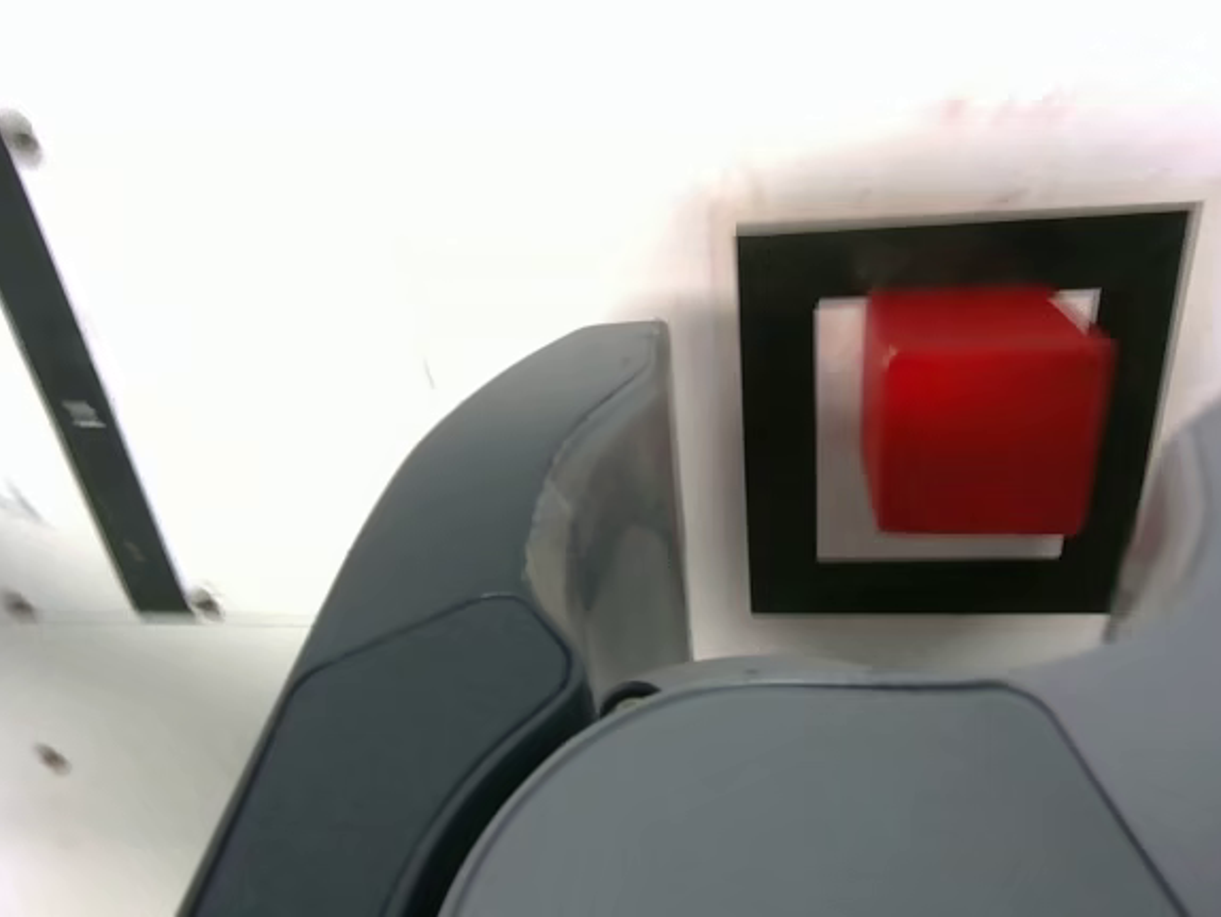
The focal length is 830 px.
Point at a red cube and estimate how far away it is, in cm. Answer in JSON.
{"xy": [988, 386], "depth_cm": 15.5}
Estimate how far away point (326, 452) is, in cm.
22.1
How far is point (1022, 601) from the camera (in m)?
0.217
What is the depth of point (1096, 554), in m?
0.209
